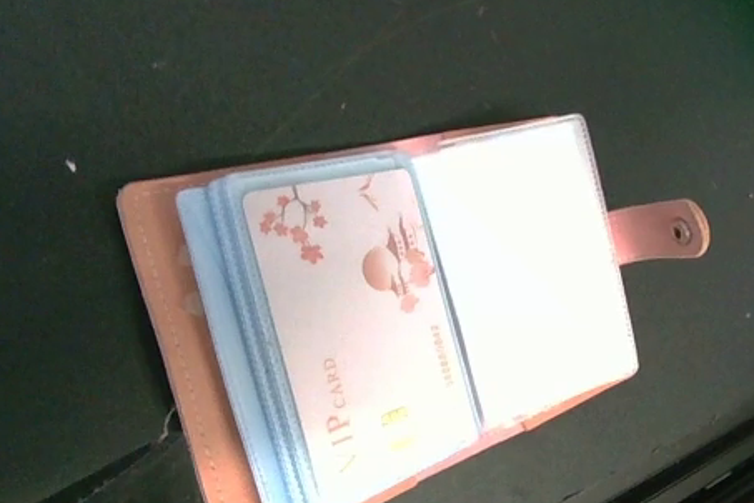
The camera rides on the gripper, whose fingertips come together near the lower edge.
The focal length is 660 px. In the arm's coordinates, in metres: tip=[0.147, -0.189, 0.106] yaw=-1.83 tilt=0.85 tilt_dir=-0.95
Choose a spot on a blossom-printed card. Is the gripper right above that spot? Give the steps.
Blossom-printed card: at (350, 273)
Going straight down, the gripper lands at: (281, 430)
Offset right in the image ~ 0.018 m
Offset up in the image ~ 0.042 m
Image right, in the arm's axes = (cos(yaw), sin(yaw)) = (cos(-1.83), sin(-1.83)) = (-0.256, -0.967)
Image up, in the arm's axes = (-sin(yaw), cos(yaw)) = (0.967, -0.256)
Move = offset right * image right + offset up * image up = 0.018 * (-0.256, -0.967) + 0.042 * (0.967, -0.256) = (0.036, -0.028) m
Target = tip + move = (0.147, -0.189) + (0.036, -0.028) = (0.183, -0.217) m
Length of the move = sqrt(0.036**2 + (-0.028)**2) = 0.046 m
Lined up (within 0.02 m)? 0.046 >= 0.02, so no
